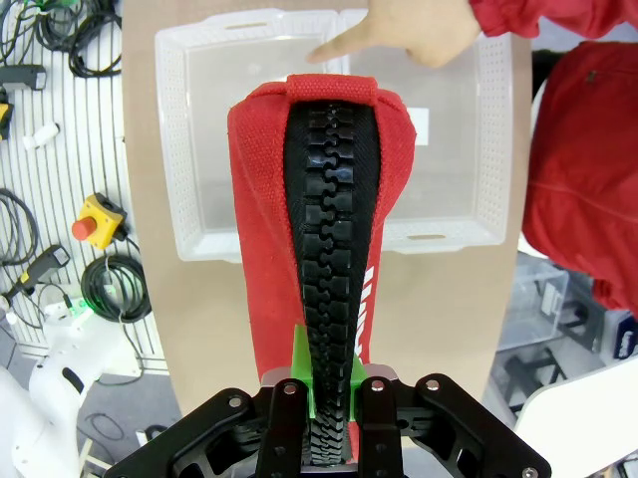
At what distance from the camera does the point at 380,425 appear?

8 centimeters

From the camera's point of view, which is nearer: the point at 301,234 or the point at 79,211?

the point at 301,234

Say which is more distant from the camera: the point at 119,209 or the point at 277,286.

the point at 119,209

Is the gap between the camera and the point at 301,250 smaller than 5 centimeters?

no

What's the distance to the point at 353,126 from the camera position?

10 centimeters

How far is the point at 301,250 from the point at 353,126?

4 centimeters

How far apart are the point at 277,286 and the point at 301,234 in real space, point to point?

5 centimeters

